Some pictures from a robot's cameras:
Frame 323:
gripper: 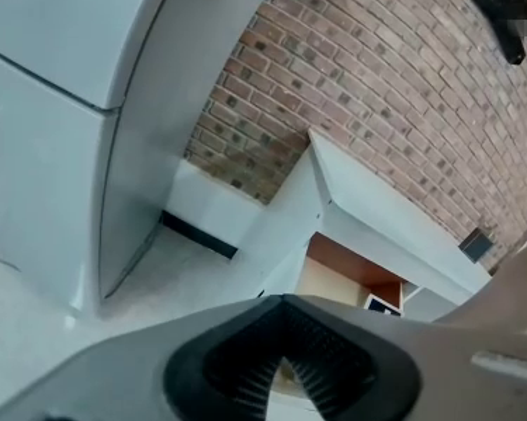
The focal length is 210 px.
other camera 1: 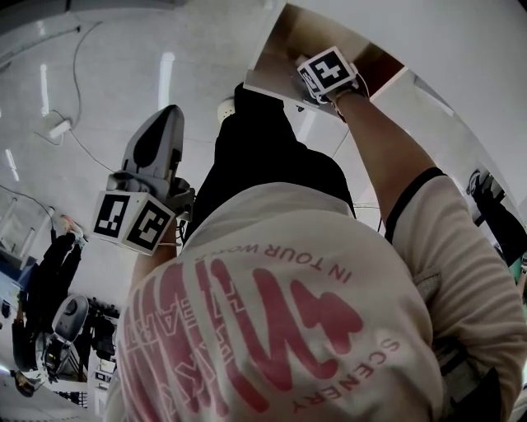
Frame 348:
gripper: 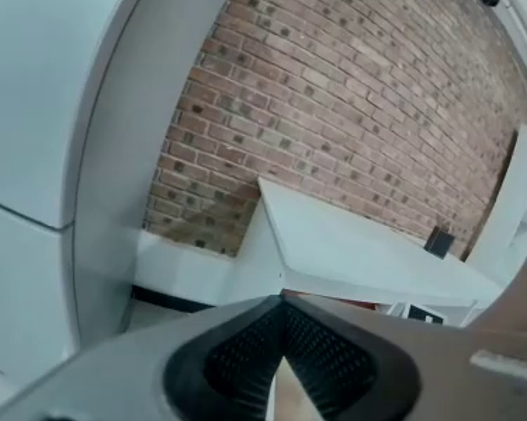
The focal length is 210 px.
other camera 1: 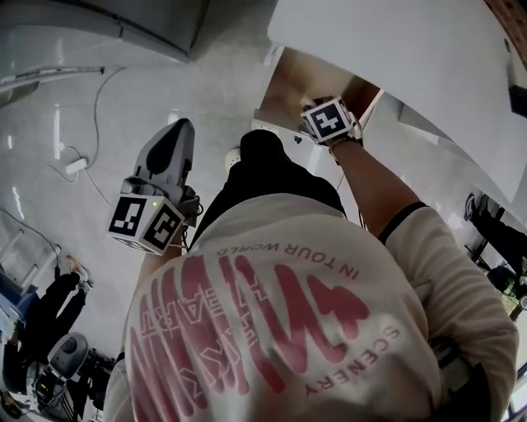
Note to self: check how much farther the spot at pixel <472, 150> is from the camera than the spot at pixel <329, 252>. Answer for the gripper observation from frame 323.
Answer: 262 mm
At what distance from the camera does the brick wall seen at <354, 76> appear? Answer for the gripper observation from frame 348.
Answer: 761 mm
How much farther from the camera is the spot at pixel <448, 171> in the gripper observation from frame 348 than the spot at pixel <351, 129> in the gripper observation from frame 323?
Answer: 243 mm
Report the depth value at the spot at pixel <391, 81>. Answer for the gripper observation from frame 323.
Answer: 647 mm
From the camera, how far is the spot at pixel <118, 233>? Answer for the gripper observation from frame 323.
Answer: 525 mm
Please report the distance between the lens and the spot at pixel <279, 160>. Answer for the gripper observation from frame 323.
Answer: 866 mm
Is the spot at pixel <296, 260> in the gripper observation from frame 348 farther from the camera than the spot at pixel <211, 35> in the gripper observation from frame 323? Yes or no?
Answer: no
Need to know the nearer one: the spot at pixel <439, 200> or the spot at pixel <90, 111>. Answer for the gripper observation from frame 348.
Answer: the spot at pixel <90, 111>
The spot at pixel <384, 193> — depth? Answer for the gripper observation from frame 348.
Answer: 988 mm
